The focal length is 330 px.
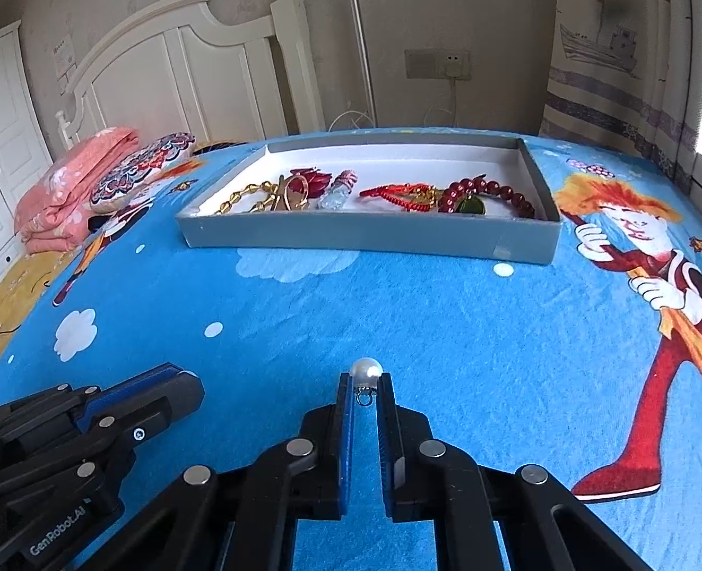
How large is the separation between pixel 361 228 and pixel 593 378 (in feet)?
0.537

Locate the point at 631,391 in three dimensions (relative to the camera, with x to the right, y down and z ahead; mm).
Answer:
(141, 51, 112)

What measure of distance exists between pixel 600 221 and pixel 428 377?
210 mm

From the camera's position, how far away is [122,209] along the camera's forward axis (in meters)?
0.412

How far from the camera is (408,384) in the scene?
14.5 cm

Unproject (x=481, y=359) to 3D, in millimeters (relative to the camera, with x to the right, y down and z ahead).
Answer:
(63, 35, 148)

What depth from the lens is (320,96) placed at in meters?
0.889

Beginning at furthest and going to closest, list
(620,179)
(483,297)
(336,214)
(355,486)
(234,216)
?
(620,179) → (234,216) → (336,214) → (483,297) → (355,486)

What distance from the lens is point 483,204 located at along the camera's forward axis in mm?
220

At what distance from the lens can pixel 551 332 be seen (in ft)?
0.493

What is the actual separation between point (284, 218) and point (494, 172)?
0.208m

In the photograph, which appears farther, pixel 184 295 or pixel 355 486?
pixel 184 295

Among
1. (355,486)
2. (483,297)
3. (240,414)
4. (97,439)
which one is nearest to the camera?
(97,439)

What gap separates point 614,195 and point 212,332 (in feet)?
1.241

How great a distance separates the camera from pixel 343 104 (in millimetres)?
892

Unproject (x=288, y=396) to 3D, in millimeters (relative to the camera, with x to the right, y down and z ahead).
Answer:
(-31, 54, 151)

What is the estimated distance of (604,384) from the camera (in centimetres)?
12.0

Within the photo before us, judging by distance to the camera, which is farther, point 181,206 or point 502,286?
point 181,206

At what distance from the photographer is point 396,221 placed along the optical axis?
0.198 m

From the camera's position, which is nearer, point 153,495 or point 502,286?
point 153,495

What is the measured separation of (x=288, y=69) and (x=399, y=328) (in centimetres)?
91.8

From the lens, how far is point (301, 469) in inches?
2.75

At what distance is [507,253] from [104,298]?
34.3 centimetres
